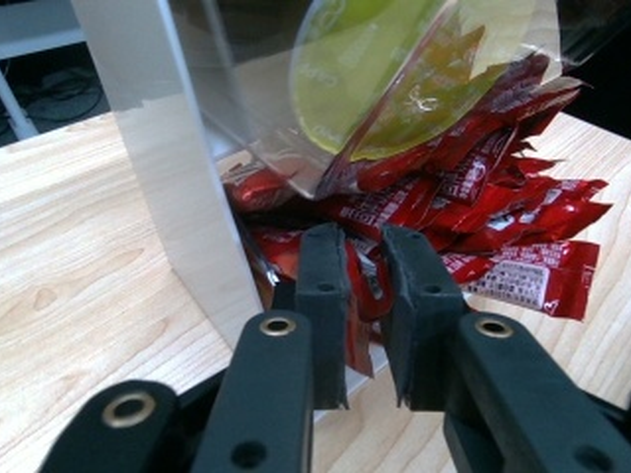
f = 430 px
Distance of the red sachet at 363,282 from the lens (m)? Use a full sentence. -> From the lens, the red sachet at 363,282 is about 0.099 meters away.
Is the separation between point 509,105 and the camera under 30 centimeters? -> yes
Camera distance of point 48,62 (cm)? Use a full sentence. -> The estimated depth of point 48,62 from the camera is 186.9 centimeters.
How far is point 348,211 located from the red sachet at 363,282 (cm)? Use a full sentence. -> The estimated distance from the red sachet at 363,282 to point 348,211 is 1.9 centimeters.
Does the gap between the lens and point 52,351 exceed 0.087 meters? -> yes
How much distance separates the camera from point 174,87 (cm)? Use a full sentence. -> Point 174,87 sits 10.9 centimeters from the camera.
